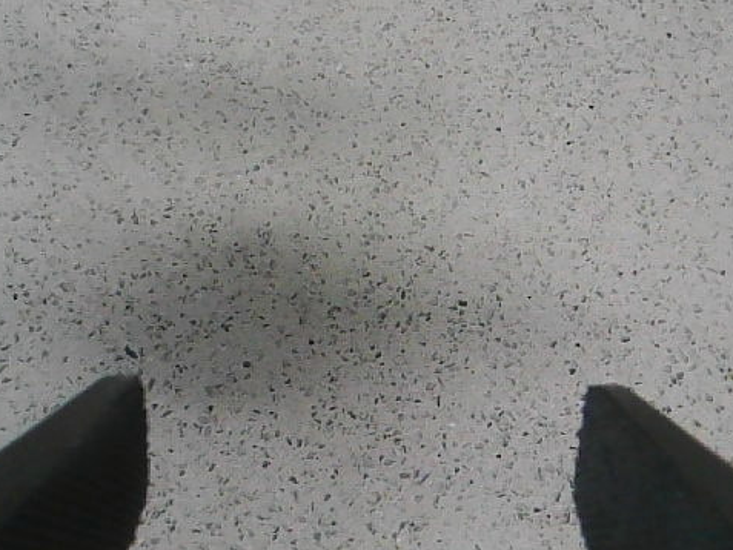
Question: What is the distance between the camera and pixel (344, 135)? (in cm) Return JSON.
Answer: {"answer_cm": 29.8}

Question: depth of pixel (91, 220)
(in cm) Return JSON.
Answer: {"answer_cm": 27.9}

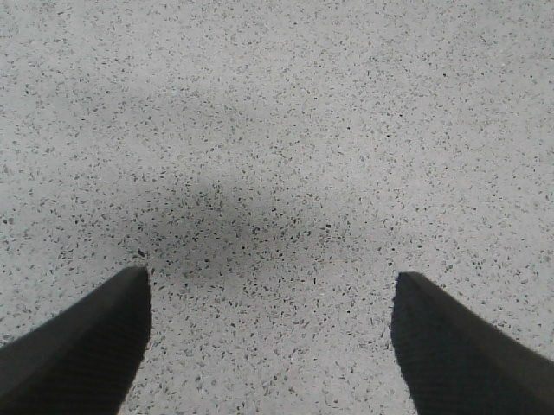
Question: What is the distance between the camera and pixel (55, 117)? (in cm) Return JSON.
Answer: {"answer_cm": 29.2}

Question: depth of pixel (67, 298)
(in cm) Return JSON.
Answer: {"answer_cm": 25.3}

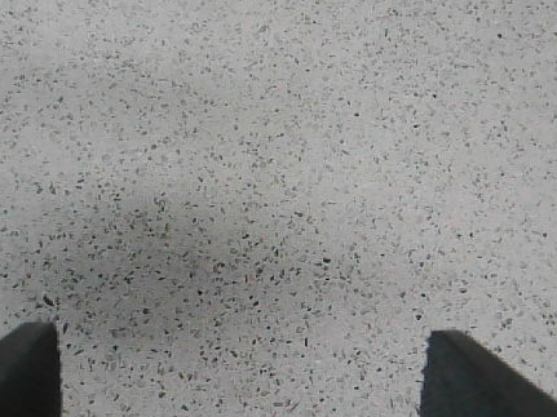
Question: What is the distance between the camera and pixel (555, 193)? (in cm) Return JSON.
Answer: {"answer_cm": 30.7}

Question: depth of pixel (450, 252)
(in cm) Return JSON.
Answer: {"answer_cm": 29.0}

